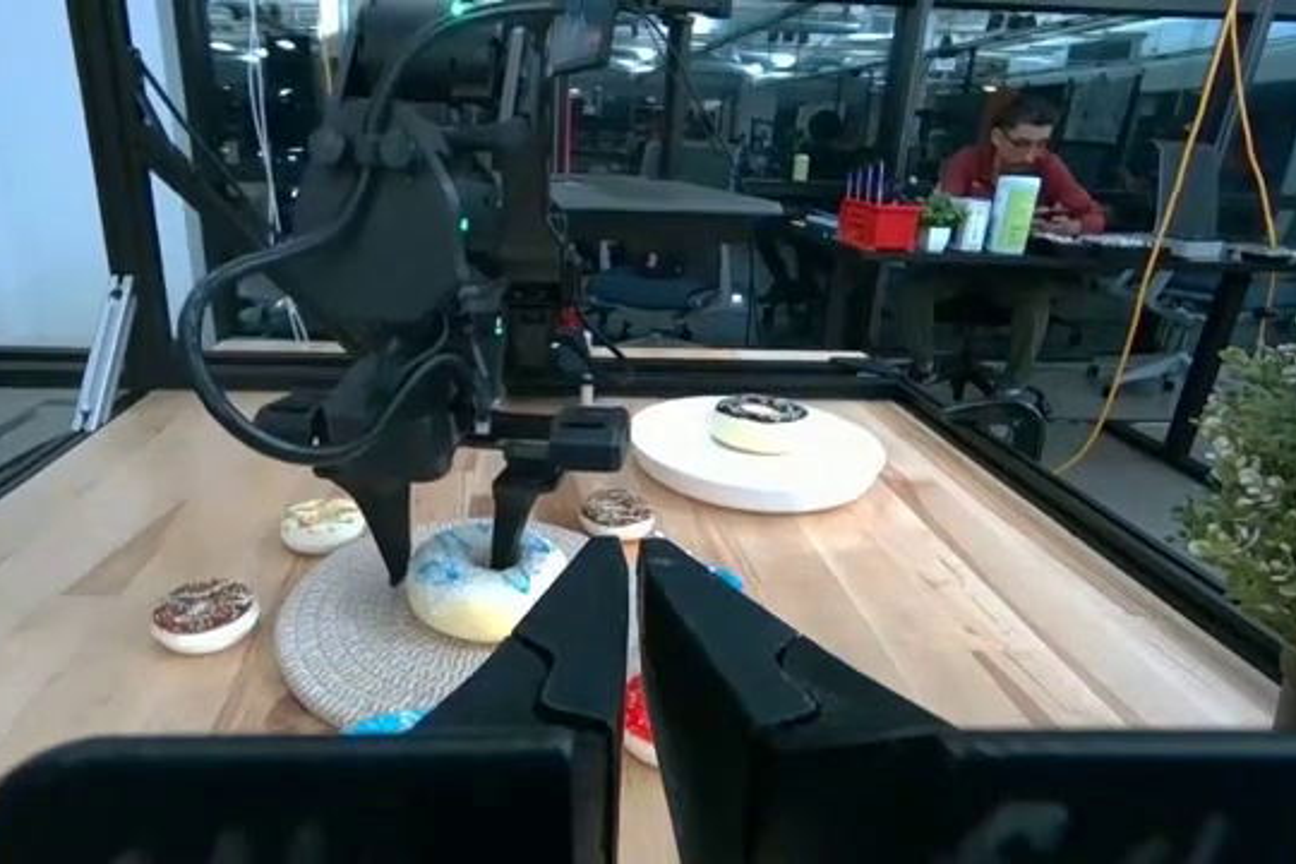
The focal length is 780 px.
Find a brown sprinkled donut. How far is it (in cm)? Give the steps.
Position in the image: (205, 603)
Endpoints: (153, 612), (253, 601)
Size in the image = sqrt((253 - 153)^2 + (612 - 601)^2) = 101 px
Physical size: about 4.8 cm
Distance = focal length * physical size / size in the image = 780 * 4.8 / 101 = 37.1 cm
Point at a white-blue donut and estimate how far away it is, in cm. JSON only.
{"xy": [471, 601], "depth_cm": 37.2}
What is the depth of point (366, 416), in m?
0.305
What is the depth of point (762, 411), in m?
0.626
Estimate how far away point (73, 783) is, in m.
0.035
